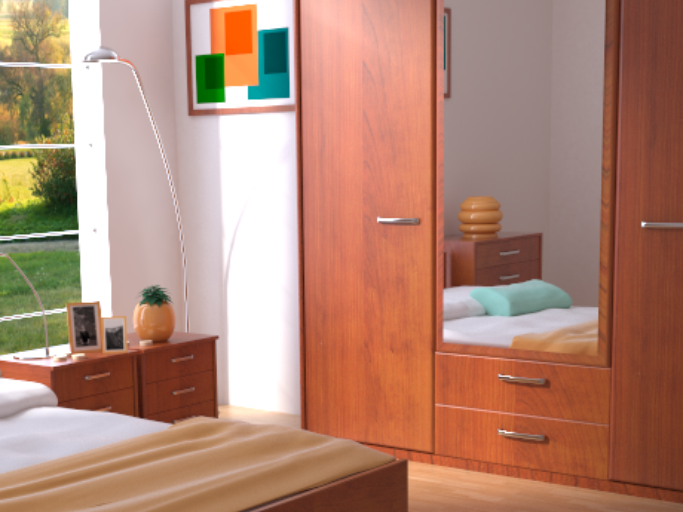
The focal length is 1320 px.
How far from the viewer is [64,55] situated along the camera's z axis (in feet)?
24.9

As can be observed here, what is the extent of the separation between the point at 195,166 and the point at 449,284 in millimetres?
1750

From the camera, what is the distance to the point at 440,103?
4.77 meters

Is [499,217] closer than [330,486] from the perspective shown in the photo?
No

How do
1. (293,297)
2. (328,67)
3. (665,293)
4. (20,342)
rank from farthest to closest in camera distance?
(20,342) > (293,297) > (328,67) > (665,293)

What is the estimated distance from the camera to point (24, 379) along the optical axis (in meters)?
4.71

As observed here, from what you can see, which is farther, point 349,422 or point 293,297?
point 293,297

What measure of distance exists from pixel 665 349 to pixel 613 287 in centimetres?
27

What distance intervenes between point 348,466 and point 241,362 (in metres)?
2.48

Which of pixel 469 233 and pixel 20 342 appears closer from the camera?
pixel 469 233

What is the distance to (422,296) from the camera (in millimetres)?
4876

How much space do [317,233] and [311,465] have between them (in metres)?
1.70

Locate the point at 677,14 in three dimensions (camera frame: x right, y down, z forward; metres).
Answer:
(1.03, -0.74, 4.26)

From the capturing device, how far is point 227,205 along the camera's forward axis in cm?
599

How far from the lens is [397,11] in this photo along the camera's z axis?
4853 millimetres

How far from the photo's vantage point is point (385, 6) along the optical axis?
16.0ft

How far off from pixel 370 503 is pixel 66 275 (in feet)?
14.6

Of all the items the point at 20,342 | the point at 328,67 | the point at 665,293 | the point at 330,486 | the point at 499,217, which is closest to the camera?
the point at 330,486

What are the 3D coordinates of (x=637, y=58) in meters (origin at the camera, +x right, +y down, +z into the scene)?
(0.93, -0.62, 4.34)

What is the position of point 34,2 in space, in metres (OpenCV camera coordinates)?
(-1.73, -1.43, 7.47)

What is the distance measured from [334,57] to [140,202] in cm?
138

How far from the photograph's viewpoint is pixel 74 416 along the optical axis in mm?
4288

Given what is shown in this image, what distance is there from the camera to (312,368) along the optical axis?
5199 mm
